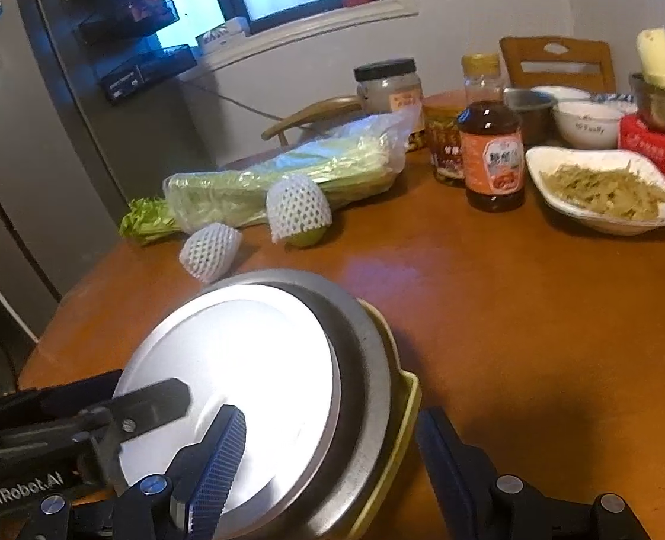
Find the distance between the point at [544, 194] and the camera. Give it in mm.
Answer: 274 mm
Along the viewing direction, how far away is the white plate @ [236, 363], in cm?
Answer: 14.6 cm
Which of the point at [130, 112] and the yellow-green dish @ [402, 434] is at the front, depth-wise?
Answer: the yellow-green dish @ [402, 434]
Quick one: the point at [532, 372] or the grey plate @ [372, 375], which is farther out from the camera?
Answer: the point at [532, 372]
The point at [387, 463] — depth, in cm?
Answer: 11.5 cm
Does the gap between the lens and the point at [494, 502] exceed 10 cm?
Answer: no
